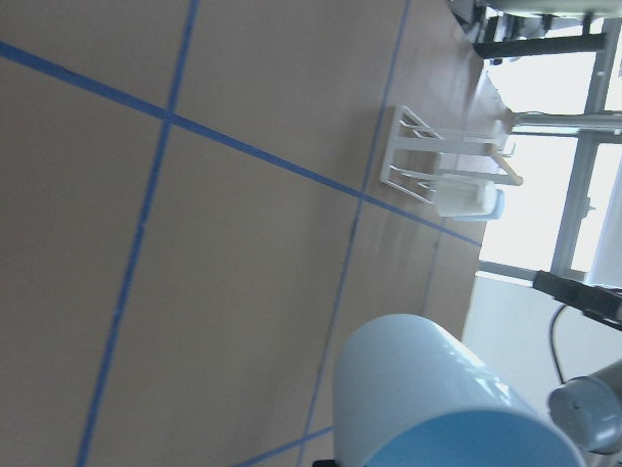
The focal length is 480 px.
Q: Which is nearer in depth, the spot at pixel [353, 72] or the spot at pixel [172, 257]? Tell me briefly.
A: Looks like the spot at pixel [172, 257].
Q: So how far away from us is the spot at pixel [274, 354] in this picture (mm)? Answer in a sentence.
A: The spot at pixel [274, 354] sits about 636 mm away.
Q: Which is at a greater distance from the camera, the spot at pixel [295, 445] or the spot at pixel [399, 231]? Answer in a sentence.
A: The spot at pixel [399, 231] is more distant.
